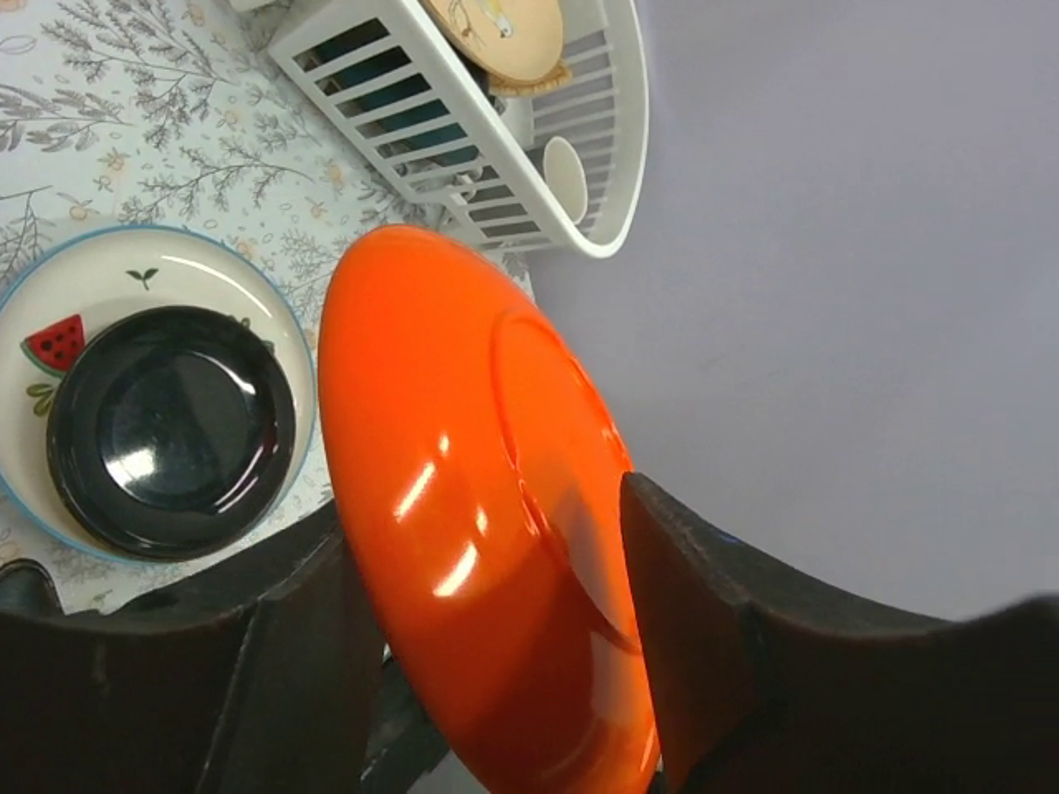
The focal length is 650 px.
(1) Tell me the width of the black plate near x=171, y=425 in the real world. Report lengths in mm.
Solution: ~146 mm
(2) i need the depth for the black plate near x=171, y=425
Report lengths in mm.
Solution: ~387 mm
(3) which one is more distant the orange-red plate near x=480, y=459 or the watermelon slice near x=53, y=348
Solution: the watermelon slice
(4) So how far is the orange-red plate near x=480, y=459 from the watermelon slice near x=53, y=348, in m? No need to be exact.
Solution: ~0.34 m
